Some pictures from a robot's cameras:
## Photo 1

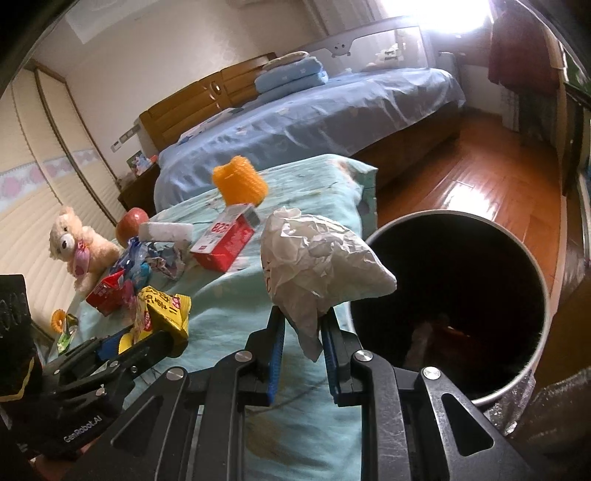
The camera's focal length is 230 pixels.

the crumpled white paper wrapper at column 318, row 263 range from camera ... 94 mm
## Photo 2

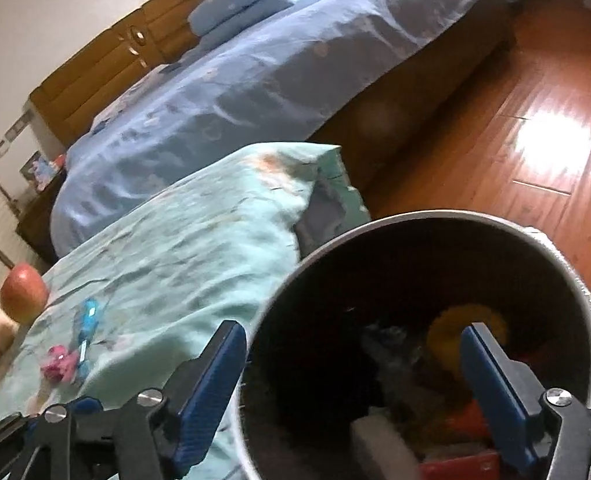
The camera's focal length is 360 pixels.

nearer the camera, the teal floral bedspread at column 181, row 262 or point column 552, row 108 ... the teal floral bedspread at column 181, row 262
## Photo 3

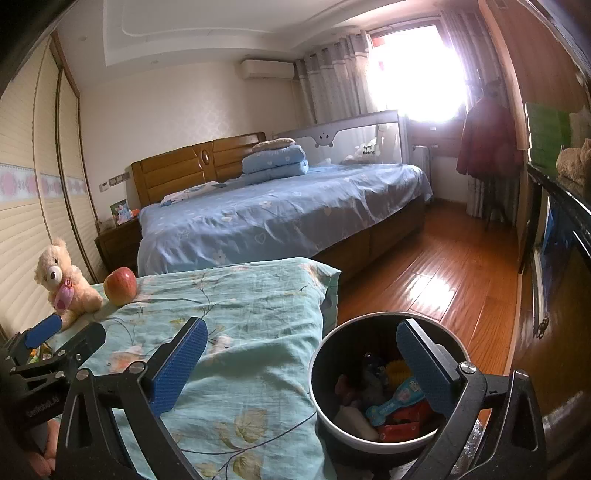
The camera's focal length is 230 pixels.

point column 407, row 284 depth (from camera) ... 1073 mm
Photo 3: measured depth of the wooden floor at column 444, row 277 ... 1054 mm
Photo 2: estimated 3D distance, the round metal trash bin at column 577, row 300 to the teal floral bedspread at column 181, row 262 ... 284 mm
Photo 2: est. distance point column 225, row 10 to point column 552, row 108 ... 1462 mm
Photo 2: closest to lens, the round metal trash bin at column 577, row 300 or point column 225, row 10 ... the round metal trash bin at column 577, row 300
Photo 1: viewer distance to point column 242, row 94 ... 2042 mm
